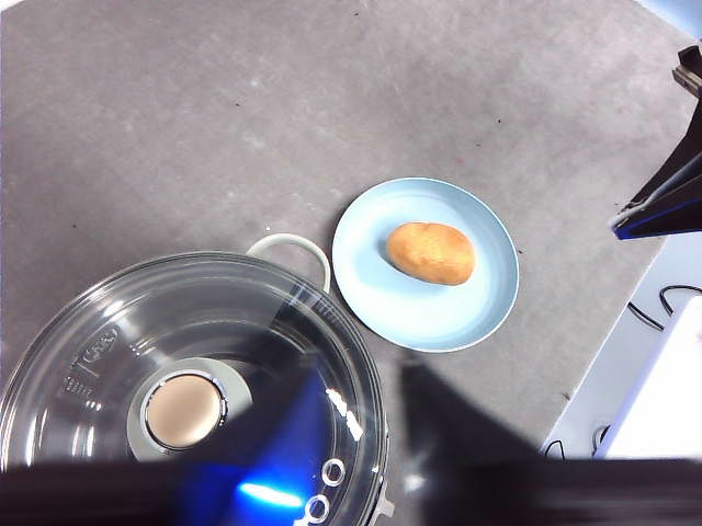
If a short strip of tape had to go all the way around its width, which is it less likely to reach around, the potato or the plate at x=420, y=315?
The plate.
Suppose a pointer is wrongly resting on the potato instead of the lid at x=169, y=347. To fix it, should it slide right or left in the picture?
Left.
If I tell someone standing where the camera is to look left of the lid to find the potato, is that correct advice?
No.
Scanning the photo from top to bottom, do you reach the lid after the potato?
Yes.
